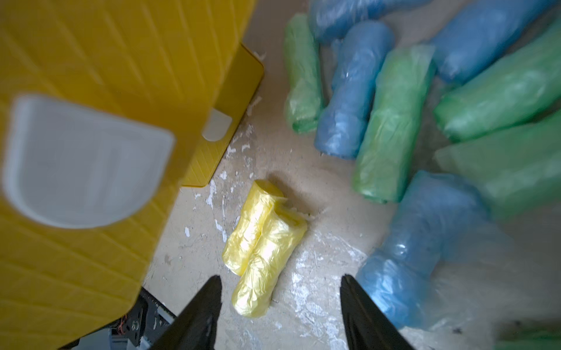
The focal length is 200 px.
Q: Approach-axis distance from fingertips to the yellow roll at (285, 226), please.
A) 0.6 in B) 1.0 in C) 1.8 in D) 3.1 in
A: D
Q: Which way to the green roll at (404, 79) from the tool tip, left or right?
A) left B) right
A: B
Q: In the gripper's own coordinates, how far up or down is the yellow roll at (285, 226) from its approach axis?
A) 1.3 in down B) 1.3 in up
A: A
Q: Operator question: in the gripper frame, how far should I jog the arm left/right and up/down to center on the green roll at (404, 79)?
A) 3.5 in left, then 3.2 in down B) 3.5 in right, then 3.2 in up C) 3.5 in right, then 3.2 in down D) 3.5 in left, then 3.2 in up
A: B
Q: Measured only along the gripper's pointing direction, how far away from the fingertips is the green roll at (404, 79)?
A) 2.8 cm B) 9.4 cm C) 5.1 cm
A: B
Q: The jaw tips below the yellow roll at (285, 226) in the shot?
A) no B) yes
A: B
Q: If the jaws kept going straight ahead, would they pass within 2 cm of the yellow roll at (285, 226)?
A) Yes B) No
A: B
